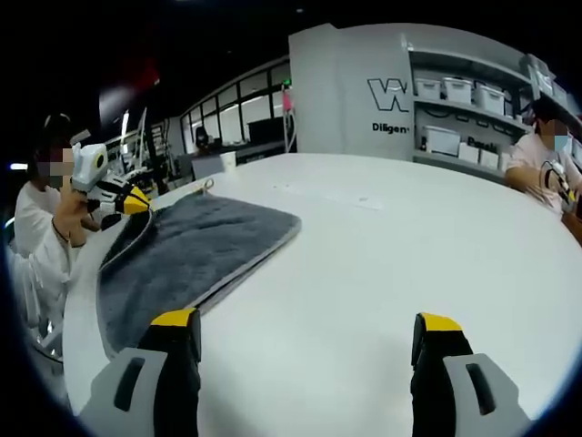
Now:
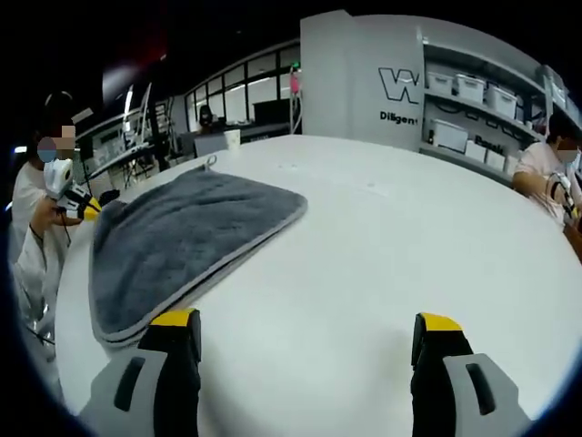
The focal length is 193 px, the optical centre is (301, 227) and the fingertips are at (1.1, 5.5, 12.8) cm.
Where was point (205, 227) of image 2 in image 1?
[206, 250]
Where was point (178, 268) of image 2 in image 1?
[181, 289]
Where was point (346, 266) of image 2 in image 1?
[339, 280]
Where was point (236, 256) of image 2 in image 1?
[235, 276]
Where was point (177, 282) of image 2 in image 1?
[181, 302]
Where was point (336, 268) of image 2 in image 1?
[330, 283]
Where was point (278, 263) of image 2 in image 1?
[275, 281]
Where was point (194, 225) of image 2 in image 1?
[194, 248]
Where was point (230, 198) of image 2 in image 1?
[227, 221]
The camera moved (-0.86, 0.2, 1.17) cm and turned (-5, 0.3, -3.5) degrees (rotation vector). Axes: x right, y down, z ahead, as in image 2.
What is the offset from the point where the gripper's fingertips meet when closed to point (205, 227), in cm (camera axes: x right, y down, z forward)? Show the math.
In image 1: (206, 250)
Lens distortion: small
With the camera's turn undone = (206, 250) rotated by (5, -0.3, 3.5) degrees = (205, 227)
Parallax in x = 205 - 205 = 0 px, too small to triangulate
Depth by eye ≈ 22.4 cm
Right of the camera ≈ -12.2 cm
Down from the camera ≈ -0.1 cm
Offset = (right, down, depth) - fingertips = (-12.2, -0.1, 22.4) - (1.1, 5.5, 12.8) = (-13.3, -5.6, 9.6) cm
Would the fingertips close on that exact spot? no
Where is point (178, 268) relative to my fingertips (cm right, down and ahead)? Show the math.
In image 1: (181, 289)
Lens distortion: too large to triangulate
Depth by eye ≈ 16.2 cm
Right of the camera ≈ -12.4 cm
Down from the camera ≈ 4.1 cm
Offset = (right, down, depth) - fingertips = (-12.4, 4.1, 16.2) - (1.1, 5.5, 12.8) = (-13.5, -1.4, 3.4) cm
Would the fingertips close on that exact spot? no
